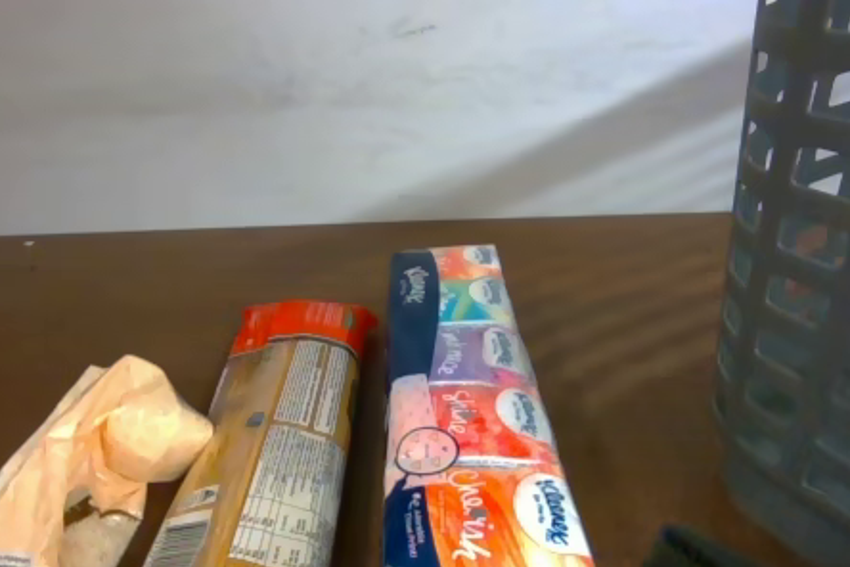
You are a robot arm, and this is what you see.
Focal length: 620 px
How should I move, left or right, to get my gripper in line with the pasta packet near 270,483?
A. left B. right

A

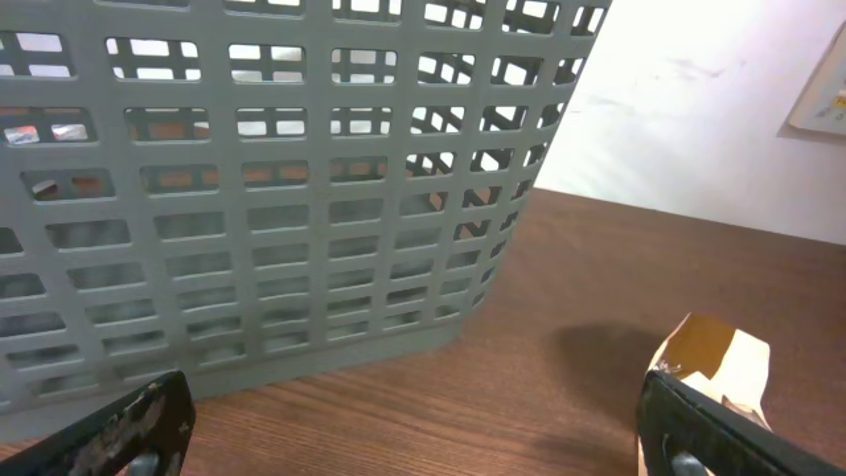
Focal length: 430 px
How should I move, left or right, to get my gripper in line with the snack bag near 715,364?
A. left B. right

B

